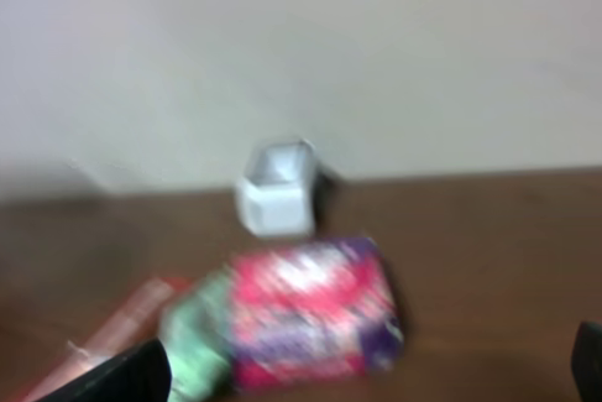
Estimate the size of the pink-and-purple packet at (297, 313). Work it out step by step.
Physical size ~ 12.3 cm
Endpoints: (231, 323), (393, 300)
Size in the image = sqrt((393 - 231)**2 + (323 - 300)**2) = 164 px
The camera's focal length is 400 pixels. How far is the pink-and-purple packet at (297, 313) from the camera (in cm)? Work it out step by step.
Depth = focal length * physical size / size in the image = 400 * 12.3 / 164 = 30.0 cm
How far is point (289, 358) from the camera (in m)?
0.292
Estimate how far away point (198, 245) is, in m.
0.522
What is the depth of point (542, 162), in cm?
56.8
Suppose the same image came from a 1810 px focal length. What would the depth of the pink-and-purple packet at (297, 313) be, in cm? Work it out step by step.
Depth = focal length * physical size / size in the image = 1810 * 12.3 / 164 = 135.8 cm
